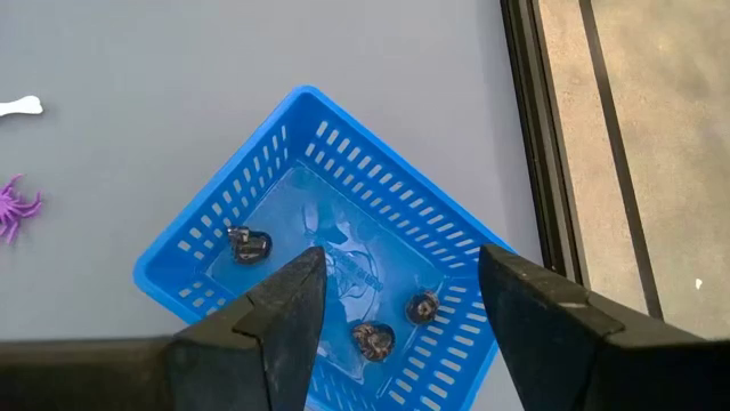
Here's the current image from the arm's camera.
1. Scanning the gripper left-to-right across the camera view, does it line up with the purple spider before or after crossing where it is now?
before
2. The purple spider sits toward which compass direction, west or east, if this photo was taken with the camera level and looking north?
west
